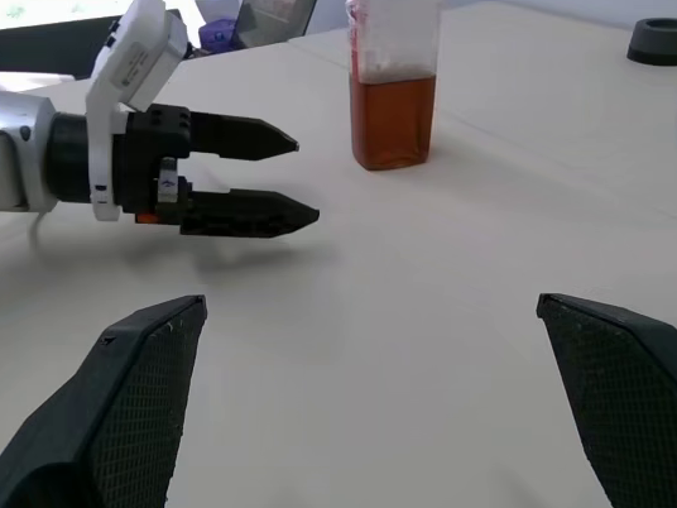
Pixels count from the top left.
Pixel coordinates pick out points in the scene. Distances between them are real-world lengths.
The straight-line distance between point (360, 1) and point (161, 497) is 30.7 centimetres.
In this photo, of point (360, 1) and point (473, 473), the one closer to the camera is point (473, 473).
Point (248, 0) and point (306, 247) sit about 97.7 centimetres from each other.
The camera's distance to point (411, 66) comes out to 33.8 centimetres.
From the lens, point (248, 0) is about 107.8 centimetres away.
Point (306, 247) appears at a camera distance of 28.7 centimetres.
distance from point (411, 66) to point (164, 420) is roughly 31.2 centimetres
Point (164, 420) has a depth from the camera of 7.6 centimetres.
